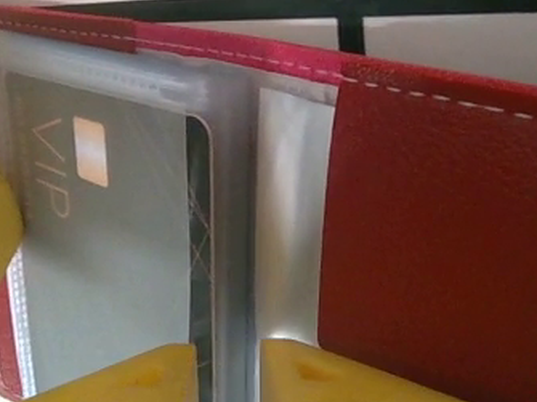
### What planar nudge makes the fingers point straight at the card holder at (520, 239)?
right: 3.1 cm, then up: 3.3 cm

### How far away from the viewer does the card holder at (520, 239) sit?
6.8 cm

